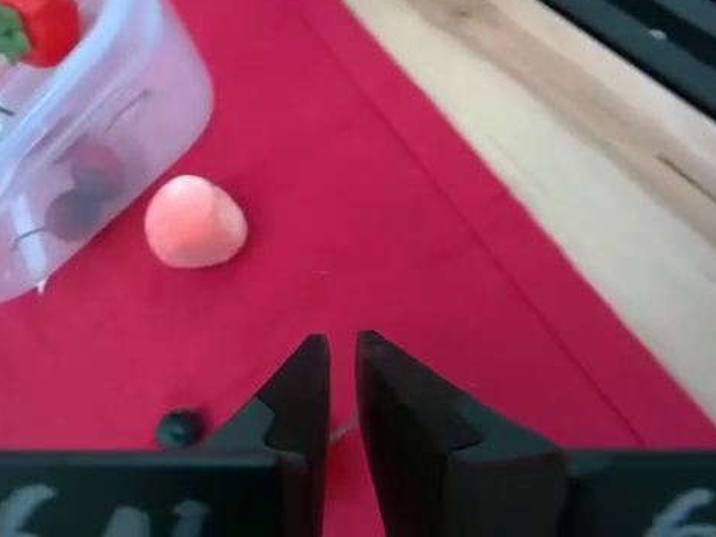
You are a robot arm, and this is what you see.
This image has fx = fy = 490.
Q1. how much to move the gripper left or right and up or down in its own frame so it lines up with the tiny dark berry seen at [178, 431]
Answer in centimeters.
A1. Shift 4.7 centimeters left and 4.9 centimeters down.

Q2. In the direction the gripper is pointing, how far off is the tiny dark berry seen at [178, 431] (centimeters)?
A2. Something like 3.6 centimeters.

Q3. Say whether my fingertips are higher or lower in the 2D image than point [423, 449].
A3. The fingertips are higher in the 2D image.

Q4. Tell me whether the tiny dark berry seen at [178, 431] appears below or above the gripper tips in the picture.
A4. The tiny dark berry seen at [178, 431] appears below the gripper tips in the picture.

